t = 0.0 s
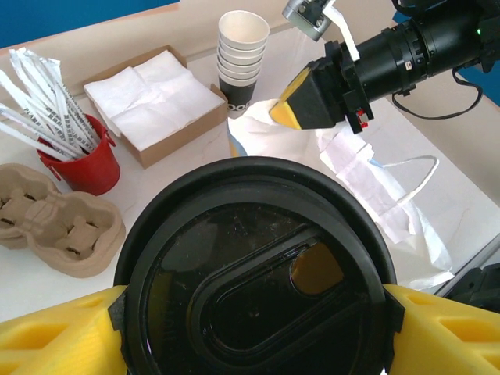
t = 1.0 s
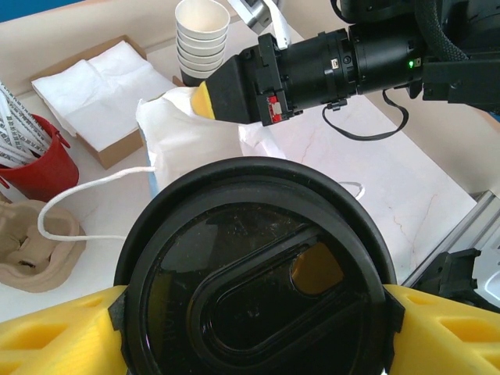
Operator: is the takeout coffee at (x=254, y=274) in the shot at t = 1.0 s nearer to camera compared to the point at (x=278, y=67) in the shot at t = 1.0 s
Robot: yes
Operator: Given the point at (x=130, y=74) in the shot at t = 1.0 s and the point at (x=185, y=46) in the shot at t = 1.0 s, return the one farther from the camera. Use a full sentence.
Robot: Comparing the point at (x=185, y=46) in the shot at t = 1.0 s and the point at (x=130, y=74) in the shot at t = 1.0 s, the more distant object is the point at (x=130, y=74) in the shot at t = 1.0 s.
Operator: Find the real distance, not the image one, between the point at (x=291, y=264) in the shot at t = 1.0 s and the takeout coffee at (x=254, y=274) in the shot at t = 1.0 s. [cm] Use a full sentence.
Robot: Measured in 3D, the distance from the point at (x=291, y=264) in the shot at t = 1.0 s to the takeout coffee at (x=254, y=274) in the shot at t = 1.0 s is 1.1 cm.
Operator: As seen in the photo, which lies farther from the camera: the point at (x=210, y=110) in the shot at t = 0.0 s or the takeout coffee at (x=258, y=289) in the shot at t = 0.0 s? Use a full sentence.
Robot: Comparing how far the point at (x=210, y=110) in the shot at t = 0.0 s and the takeout coffee at (x=258, y=289) in the shot at t = 0.0 s are from the camera, the farther is the point at (x=210, y=110) in the shot at t = 0.0 s.
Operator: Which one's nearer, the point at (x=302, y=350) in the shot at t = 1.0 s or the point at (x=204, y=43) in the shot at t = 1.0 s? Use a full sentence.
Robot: Depth-wise, of the point at (x=302, y=350) in the shot at t = 1.0 s and the point at (x=204, y=43) in the shot at t = 1.0 s, the nearer is the point at (x=302, y=350) in the shot at t = 1.0 s.
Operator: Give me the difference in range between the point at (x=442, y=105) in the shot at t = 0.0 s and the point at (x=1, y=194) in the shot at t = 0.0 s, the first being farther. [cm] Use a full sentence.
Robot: Compared with the point at (x=1, y=194) in the shot at t = 0.0 s, the point at (x=442, y=105) in the shot at t = 0.0 s is farther from the lens by 24.2 cm.
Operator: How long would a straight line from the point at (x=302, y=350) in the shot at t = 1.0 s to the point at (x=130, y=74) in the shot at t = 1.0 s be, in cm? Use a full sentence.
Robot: From the point at (x=302, y=350) in the shot at t = 1.0 s to the point at (x=130, y=74) in the shot at t = 1.0 s it is 63.1 cm.
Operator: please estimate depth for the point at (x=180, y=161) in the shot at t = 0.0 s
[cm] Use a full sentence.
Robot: Relative to the camera, the point at (x=180, y=161) in the shot at t = 0.0 s sits at a depth of 60.4 cm.
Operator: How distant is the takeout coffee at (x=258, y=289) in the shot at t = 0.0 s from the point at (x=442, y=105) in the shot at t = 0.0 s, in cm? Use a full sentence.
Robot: The point at (x=442, y=105) in the shot at t = 0.0 s and the takeout coffee at (x=258, y=289) in the shot at t = 0.0 s sit about 78.4 cm from each other.
